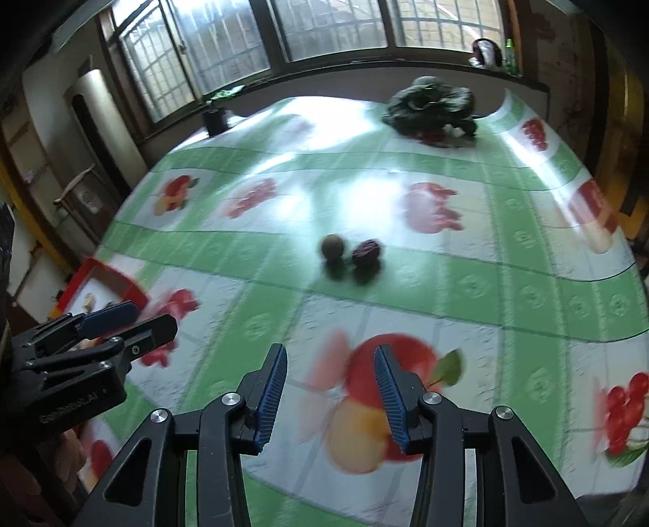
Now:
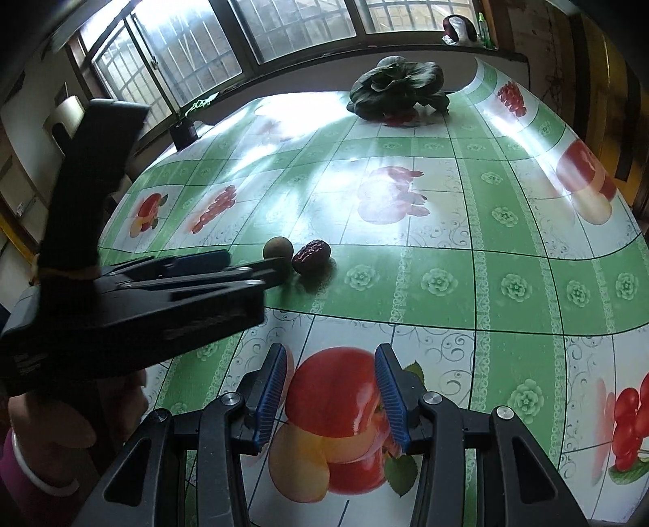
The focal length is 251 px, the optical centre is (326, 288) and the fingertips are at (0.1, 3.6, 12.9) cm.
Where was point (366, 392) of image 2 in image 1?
[418, 371]
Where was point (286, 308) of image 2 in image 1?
[342, 296]
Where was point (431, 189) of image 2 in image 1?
[464, 208]
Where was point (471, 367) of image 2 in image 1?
[497, 355]
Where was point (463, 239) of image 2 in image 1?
[492, 254]
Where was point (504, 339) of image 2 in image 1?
[522, 336]
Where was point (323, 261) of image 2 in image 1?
[375, 259]
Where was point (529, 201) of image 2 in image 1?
[544, 228]
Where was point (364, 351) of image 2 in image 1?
[414, 337]
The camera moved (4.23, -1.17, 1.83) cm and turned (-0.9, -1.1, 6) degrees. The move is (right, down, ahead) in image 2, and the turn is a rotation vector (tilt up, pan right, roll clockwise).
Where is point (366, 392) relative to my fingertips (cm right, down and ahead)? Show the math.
Same point in image 1: (418, 371)
Lens distortion: too large to triangulate
Depth by eye: about 12.1 cm
Right of the camera: about 2.1 cm
Down from the camera: about 5.4 cm
From the fingertips = (right, down, depth) - fingertips = (2.1, 5.4, 12.1) - (0.1, 3.6, 12.9) = (2.0, 1.8, -0.8) cm
Would the fingertips close on that exact spot? maybe
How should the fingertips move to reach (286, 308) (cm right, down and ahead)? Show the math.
Same point in image 1: (342, 296)
Lens distortion: small
Without the rotation = (342, 296) rotated by (0.9, 1.1, -6) degrees = (347, 290)
Disparity in x = 347 - 286 = 61 px
Pixels from centre = 347 - 326 = 21 px
Depth = (focal length * move right - pixels from centre * move ahead) / disparity = (251 * 4.23 - 21 * 1.83) / 61 = (1061.73 - 38.43) / 61 = 1023.3 / 61 = 16.8 cm
Right of the camera = (x - centre x) * depth / focal length = (286 - 326) * 16.8 / 251 = -2.7 cm
Down from the camera = (y - centre y) * depth / focal length = (308 - 288) * 16.8 / 251 = 1.3 cm
From the fingertips = (right, down, depth) - fingertips = (-2.7, 1.3, 16.8) - (0.1, 3.6, 12.9) = (-2.8, -2.3, 3.9) cm
Would the fingertips close on that exact spot? no
